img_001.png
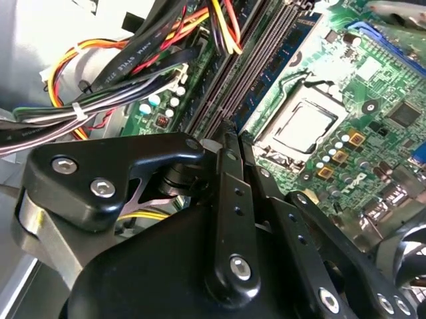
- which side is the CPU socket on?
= right
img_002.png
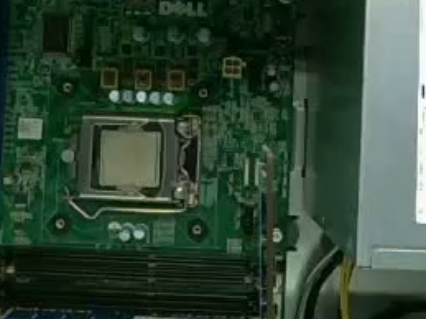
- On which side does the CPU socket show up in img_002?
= left
